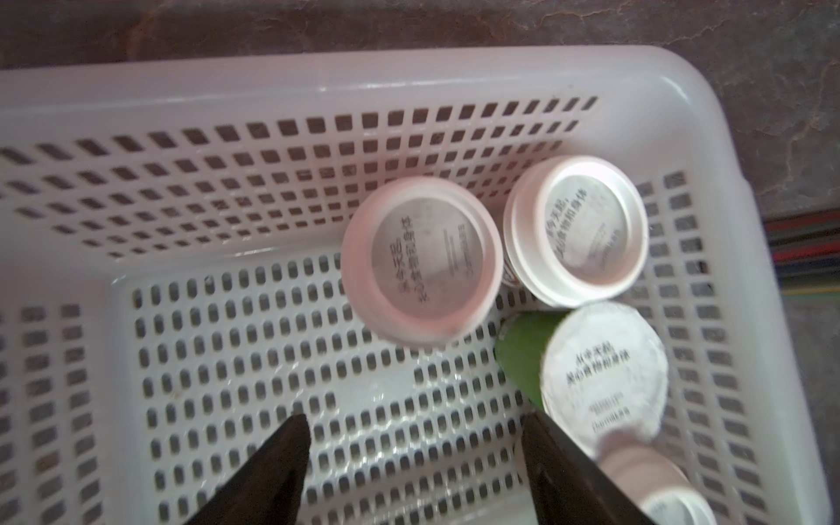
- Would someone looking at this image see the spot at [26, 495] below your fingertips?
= yes
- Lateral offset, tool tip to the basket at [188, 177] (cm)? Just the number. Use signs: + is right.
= -9.4
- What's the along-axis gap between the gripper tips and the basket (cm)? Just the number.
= 6.1
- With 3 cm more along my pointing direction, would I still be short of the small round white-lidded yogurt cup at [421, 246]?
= yes
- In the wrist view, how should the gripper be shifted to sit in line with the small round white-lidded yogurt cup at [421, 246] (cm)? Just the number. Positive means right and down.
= [+0.2, -3.3]
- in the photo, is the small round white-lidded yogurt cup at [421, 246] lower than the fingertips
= no
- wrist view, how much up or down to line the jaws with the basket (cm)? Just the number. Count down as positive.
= -6.2
